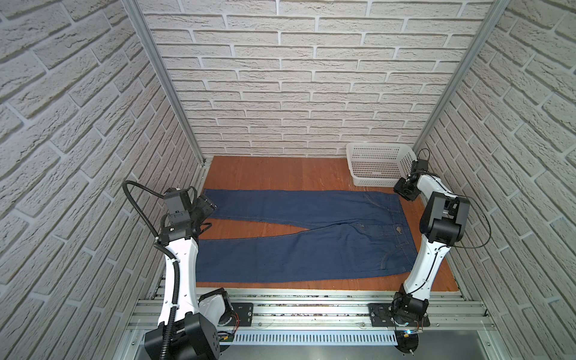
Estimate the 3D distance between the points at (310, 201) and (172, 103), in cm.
77.6
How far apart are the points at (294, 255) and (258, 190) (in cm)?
39.1
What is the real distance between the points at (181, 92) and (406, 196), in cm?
110.6
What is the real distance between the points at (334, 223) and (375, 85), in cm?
63.7
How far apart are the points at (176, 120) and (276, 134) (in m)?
0.48
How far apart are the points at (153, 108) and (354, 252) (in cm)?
99.3
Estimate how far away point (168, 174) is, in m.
0.95
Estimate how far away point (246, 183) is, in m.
1.13
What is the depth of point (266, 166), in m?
1.23
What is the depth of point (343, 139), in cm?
118.1
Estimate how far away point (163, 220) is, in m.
0.57
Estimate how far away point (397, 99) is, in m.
1.01
